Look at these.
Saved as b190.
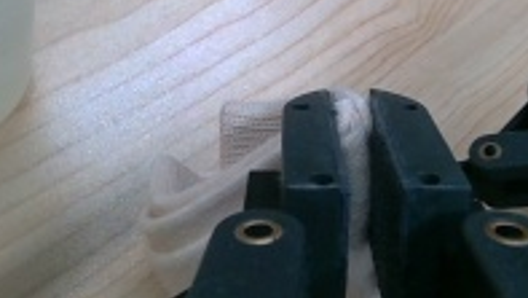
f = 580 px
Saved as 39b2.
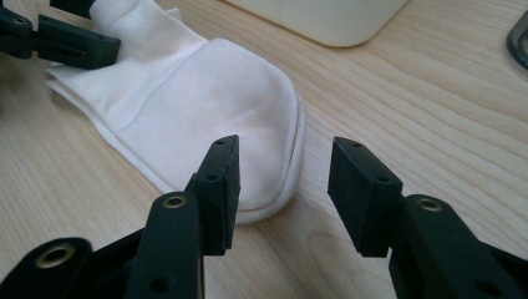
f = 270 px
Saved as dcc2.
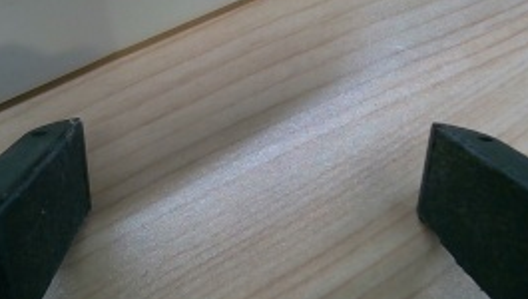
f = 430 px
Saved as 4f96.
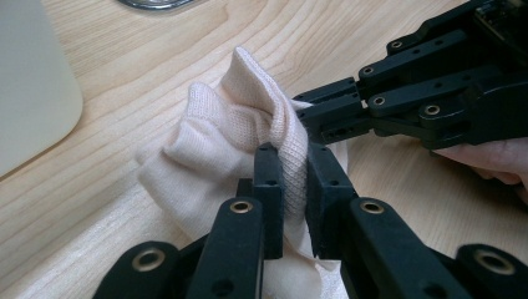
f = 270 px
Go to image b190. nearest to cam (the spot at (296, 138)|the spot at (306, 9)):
the spot at (296, 138)
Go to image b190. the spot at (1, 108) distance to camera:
5.5 inches
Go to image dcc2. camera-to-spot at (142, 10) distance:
4.1 inches
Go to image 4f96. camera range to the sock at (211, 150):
3.3 inches
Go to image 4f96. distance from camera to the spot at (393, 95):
4.7 inches
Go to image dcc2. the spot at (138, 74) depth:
4.5 inches
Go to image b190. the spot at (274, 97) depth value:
6.9 inches
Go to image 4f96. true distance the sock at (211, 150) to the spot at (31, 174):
3.8 inches
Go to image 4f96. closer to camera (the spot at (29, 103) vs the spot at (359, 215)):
the spot at (359, 215)
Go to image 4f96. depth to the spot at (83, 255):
4.4 inches
